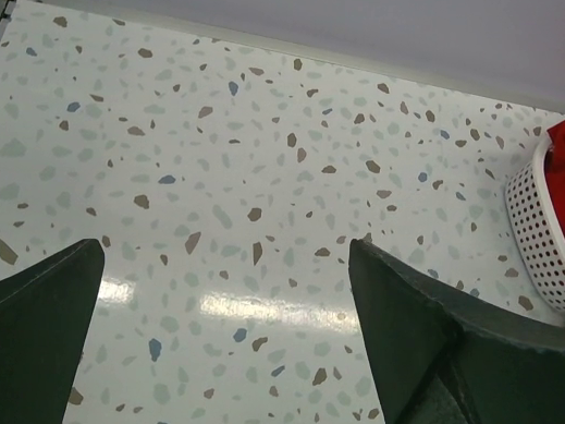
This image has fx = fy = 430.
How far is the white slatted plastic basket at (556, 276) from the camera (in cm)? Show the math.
Actual size ≈ 17.9 cm
Edge pixels: (526, 166), (564, 313)
Size in pixels = sqrt((564 - 526)^2 + (313 - 166)^2) = 152 px
Distance from the camera = focal length * actual size / size in pixels = 430 * 17.9 / 152 = 50.6 cm
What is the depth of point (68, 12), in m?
0.554
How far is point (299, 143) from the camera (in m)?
0.548
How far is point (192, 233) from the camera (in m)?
0.479
